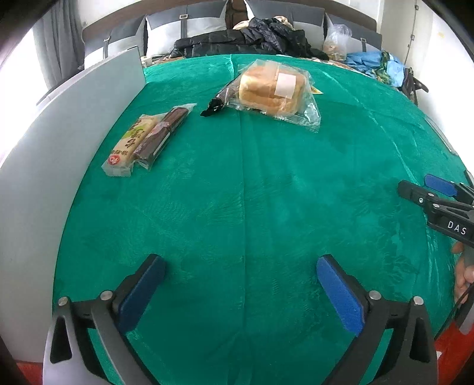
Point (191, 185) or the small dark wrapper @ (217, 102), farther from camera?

the small dark wrapper @ (217, 102)

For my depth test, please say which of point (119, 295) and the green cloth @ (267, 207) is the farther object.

the green cloth @ (267, 207)

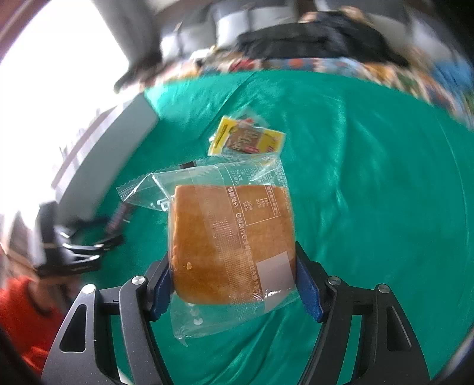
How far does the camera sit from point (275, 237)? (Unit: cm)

9.6 centimetres

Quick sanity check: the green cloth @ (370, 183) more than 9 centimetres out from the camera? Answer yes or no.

yes

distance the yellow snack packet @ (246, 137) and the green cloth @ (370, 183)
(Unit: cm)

17.7 centimetres

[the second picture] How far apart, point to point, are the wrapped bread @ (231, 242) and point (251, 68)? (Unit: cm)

77.2 centimetres

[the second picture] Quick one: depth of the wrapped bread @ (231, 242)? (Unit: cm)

9.2 centimetres

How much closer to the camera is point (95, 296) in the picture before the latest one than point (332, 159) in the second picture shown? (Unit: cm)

11.1 centimetres

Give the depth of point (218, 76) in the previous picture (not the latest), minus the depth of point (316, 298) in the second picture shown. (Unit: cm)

22.0 centimetres

